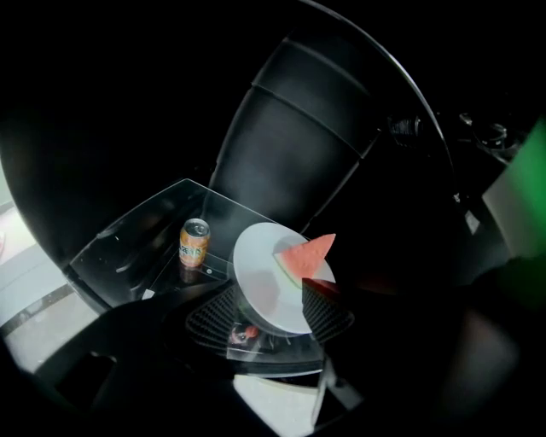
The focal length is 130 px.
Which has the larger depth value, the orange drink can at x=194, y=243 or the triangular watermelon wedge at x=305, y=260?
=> The orange drink can.
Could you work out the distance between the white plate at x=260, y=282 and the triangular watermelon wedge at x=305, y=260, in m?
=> 0.050 meters.
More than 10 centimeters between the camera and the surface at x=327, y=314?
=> No.
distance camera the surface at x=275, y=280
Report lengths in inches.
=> 4.6 inches.
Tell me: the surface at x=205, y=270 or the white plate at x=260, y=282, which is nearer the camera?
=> The white plate at x=260, y=282.
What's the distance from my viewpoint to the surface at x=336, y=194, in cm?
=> 27.9 centimeters.
